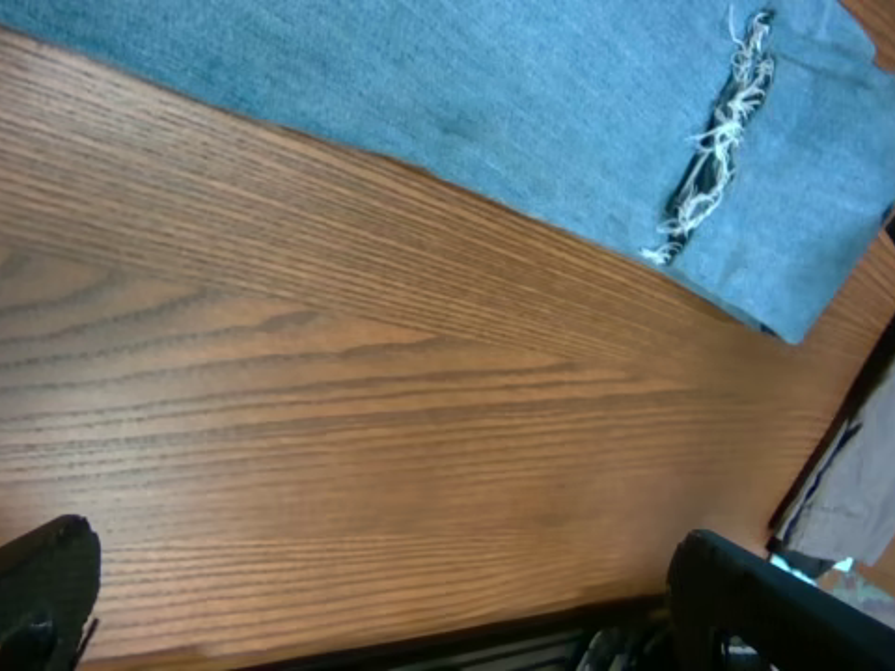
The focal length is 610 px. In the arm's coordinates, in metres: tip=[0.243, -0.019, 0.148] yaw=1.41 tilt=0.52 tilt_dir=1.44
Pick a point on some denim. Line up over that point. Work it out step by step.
Denim: at (545, 95)
Going straight down, the gripper lands at: (167, 261)
Gap right in the image: about 0.174 m
Gap up in the image: about 0.054 m
Image right, in the arm's axes = (cos(yaw), sin(yaw)) = (cos(1.41), sin(1.41)) = (0.160, 0.987)
Image up, in the arm's axes = (-sin(yaw), cos(yaw)) = (-0.987, 0.160)
Move = gap right * image right + gap up * image up = 0.174 * (0.160, 0.987) + 0.054 * (-0.987, 0.160) = (-0.025, 0.180) m
Goal = tip + move = (0.243, -0.019) + (-0.025, 0.180) = (0.218, 0.161) m
Length of the move = sqrt((-0.025)^2 + 0.180^2) = 0.182 m
Lined up to begin with (within 0.02 m)? 0.182 >= 0.02, so no
